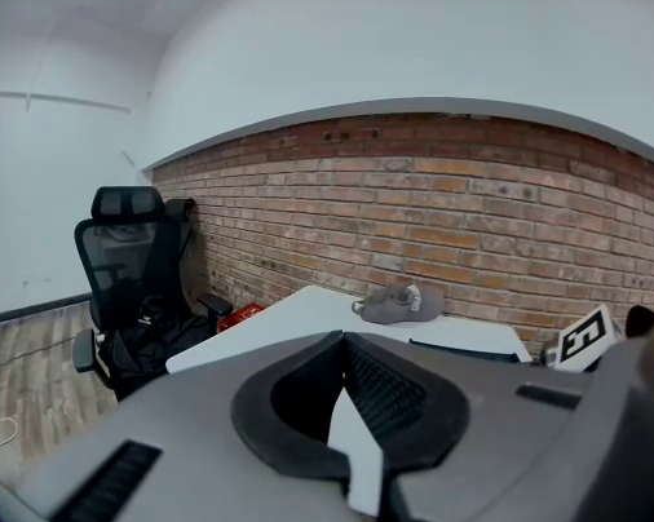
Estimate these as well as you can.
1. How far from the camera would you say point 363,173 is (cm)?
The range from the camera to point 363,173 is 66.0 cm.
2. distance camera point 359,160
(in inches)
The distance between the lens and point 359,160 is 25.8 in.
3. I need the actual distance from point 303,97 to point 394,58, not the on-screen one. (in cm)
The vector from point 303,97 to point 394,58 has a length of 34.2 cm.
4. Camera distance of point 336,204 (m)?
The depth of point 336,204 is 0.737 m.
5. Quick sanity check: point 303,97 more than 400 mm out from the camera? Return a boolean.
true
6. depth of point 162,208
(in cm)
From the viewpoint of this photo, point 162,208 is 81.7 cm away.
